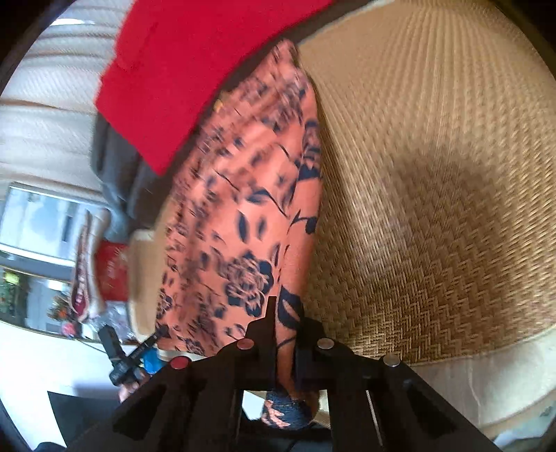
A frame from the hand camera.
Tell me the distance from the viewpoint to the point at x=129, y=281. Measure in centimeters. 82 cm.
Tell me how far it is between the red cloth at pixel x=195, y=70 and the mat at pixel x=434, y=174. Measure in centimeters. 53 cm.
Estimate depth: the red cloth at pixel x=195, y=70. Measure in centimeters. 36 cm.
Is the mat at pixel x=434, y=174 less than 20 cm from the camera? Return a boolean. True
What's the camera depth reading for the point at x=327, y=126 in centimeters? 19 cm.
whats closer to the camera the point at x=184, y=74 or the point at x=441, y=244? The point at x=441, y=244.
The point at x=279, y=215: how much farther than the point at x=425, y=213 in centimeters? 8 cm.
